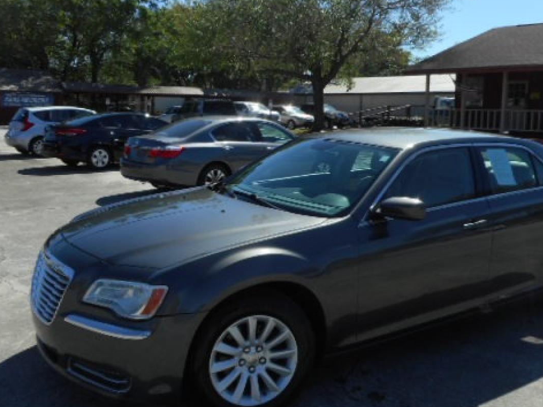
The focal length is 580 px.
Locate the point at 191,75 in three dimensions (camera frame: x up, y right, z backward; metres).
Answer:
(13.08, -8.20, -58.49)

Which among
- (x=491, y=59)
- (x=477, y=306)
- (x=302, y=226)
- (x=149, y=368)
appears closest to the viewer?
(x=149, y=368)

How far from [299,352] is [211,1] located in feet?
85.2

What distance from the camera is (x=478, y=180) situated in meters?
4.18

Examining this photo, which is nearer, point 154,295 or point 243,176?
point 154,295

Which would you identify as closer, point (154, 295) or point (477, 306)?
point (154, 295)

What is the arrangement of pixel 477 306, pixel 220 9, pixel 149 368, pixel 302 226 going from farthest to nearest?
pixel 220 9 → pixel 477 306 → pixel 302 226 → pixel 149 368

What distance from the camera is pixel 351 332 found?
3.45 m

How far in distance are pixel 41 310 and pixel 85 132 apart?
36.8 feet

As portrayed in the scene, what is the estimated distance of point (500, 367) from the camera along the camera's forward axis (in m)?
3.82

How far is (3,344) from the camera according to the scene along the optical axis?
4.05 metres

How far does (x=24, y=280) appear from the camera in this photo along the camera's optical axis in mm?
5441

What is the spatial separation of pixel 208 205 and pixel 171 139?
20.7ft

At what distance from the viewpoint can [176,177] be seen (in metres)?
9.76

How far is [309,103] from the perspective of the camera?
161ft

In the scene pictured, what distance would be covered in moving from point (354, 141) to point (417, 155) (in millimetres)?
544

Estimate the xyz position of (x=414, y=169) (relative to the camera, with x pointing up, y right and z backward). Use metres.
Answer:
(0.23, 0.97, -3.92)

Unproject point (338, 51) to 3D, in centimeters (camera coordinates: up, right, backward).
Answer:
(689, 302, -2593)

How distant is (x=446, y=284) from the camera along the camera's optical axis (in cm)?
383

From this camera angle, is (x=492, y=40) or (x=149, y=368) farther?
(x=492, y=40)

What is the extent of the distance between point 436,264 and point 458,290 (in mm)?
310

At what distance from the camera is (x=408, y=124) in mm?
28828

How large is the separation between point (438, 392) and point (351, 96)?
141 ft
